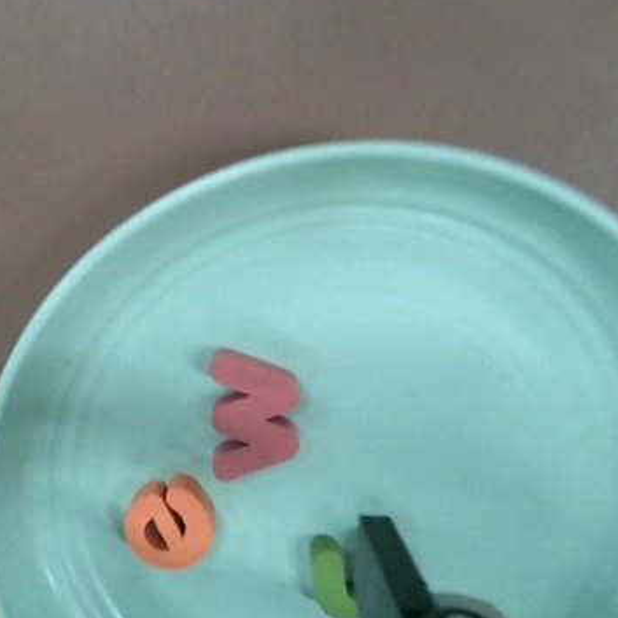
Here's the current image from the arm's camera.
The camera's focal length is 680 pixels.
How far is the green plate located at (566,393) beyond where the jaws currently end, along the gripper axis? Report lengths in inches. About 0.9 in.
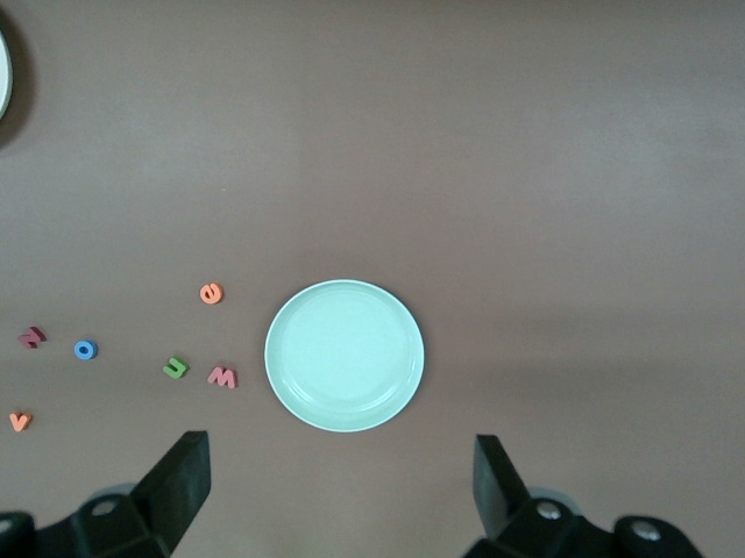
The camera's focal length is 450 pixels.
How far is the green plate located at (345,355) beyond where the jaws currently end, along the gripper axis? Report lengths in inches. About 16.2 in.
